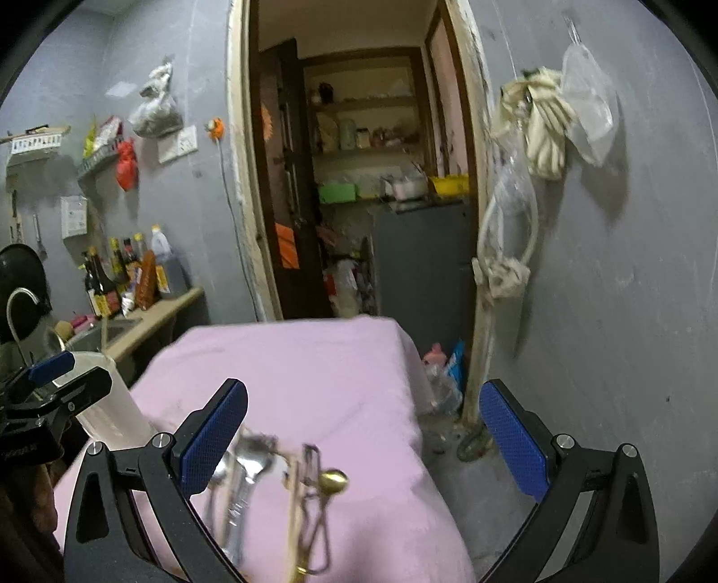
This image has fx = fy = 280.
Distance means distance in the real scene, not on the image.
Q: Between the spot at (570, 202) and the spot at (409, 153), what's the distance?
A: 1634 millimeters
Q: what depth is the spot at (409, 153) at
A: 1829 millimeters
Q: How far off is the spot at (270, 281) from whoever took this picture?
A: 871 millimeters
